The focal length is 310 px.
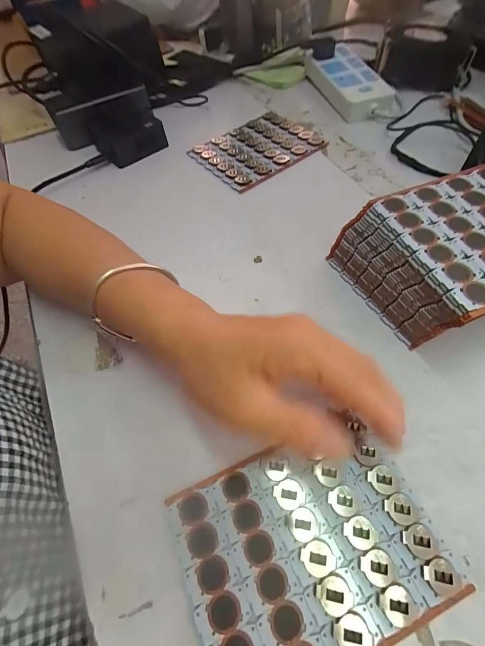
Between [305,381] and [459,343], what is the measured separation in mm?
172

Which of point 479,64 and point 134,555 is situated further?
point 479,64

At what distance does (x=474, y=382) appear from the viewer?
0.238 meters

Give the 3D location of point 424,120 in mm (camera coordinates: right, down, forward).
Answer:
(248, -277, 414)

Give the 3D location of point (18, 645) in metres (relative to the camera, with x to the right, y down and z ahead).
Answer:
(-0.116, 0.167, 0.171)

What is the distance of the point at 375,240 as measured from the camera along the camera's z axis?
243 mm

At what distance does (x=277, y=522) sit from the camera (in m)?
0.202

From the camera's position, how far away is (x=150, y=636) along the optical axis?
7.15 inches

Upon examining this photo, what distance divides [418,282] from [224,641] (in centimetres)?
24.7

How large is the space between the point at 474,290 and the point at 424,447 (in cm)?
11.2

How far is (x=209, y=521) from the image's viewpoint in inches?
8.05

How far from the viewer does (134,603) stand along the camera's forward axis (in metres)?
0.189

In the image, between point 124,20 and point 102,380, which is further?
point 124,20

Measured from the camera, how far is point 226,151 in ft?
1.322

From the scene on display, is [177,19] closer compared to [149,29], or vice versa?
[149,29]

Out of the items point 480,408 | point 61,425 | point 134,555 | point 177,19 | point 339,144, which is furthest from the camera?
point 177,19

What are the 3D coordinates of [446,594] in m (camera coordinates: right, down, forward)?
(0.115, 0.152, 0.176)

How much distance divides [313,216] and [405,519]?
35.2 cm

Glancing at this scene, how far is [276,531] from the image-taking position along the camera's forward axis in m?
0.200

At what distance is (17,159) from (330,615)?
607 mm

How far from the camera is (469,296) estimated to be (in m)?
0.194

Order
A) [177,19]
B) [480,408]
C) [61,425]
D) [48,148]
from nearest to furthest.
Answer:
[480,408] < [61,425] < [48,148] < [177,19]

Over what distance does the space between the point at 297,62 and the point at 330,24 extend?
261 millimetres
